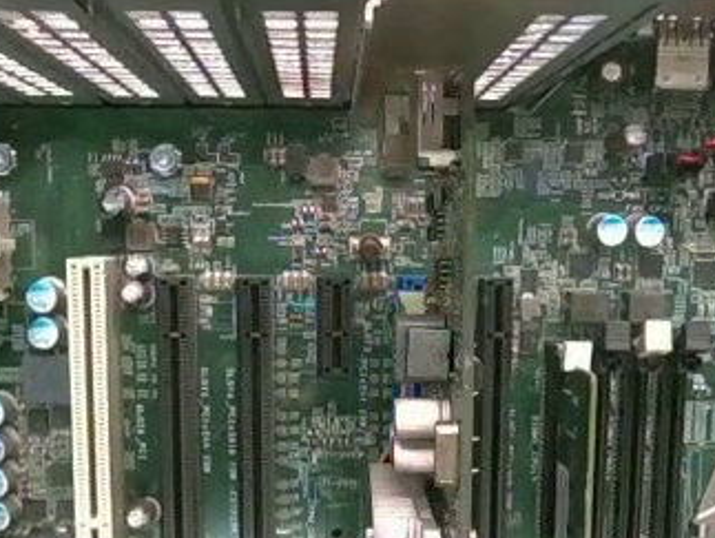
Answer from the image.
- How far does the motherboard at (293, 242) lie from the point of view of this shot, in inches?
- 8.9 in.
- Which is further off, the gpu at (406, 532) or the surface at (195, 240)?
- The surface at (195, 240).
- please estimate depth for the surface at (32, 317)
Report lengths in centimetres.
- 22.2 cm.
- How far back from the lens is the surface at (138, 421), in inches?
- 8.9 in.
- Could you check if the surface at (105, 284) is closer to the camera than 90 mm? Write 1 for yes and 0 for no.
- 0
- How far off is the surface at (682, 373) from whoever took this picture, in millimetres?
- 221 mm.
